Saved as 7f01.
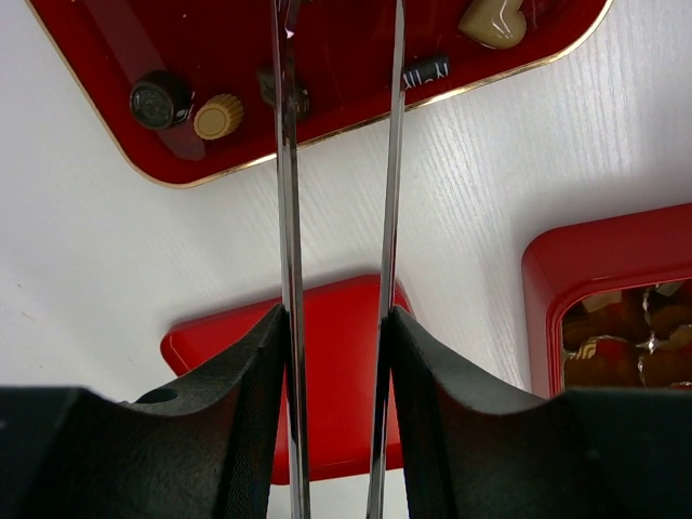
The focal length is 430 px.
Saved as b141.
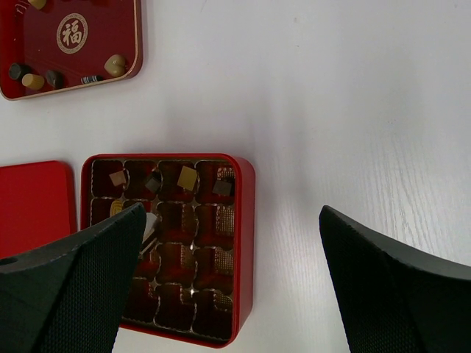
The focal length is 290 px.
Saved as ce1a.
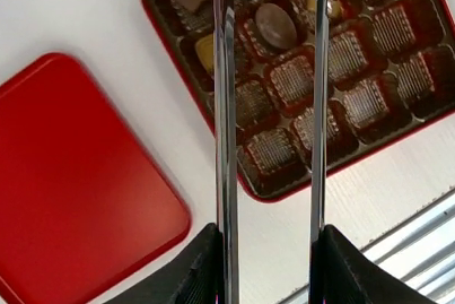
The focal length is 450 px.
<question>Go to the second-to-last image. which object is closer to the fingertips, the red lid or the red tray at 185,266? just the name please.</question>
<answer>The red tray.</answer>
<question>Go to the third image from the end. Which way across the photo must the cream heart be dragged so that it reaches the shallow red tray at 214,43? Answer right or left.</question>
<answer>Left.</answer>
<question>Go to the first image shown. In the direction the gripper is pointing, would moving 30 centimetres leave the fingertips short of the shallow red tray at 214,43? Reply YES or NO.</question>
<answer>NO.</answer>
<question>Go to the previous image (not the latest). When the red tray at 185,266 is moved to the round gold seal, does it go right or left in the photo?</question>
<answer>Left.</answer>
